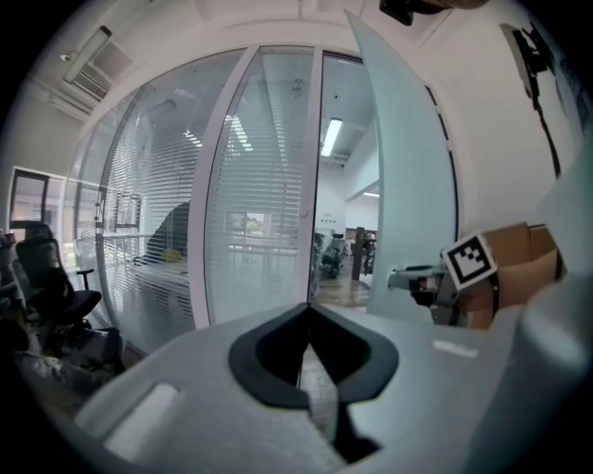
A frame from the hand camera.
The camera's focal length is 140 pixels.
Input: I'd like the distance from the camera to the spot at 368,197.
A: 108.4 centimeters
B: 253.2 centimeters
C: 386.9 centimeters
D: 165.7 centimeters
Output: C
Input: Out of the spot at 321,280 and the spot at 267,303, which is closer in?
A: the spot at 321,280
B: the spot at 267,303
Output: B
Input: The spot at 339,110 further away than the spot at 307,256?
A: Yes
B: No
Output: A
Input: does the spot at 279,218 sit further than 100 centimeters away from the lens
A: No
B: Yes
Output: A
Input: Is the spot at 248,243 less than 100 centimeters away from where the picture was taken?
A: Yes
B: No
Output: A
